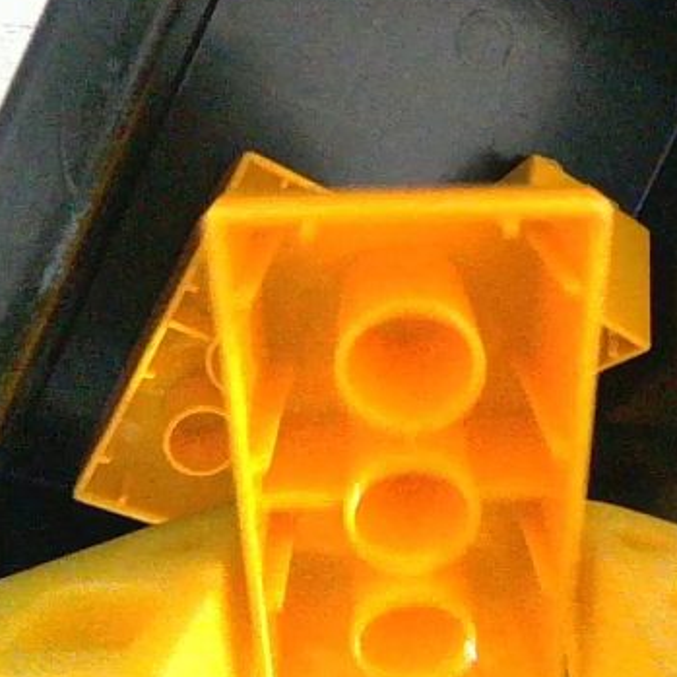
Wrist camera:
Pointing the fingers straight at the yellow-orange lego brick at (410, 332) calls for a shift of 0.0 centimetres to the left and 3.3 centimetres up.
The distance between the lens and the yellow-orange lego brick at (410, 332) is 7.4 centimetres.
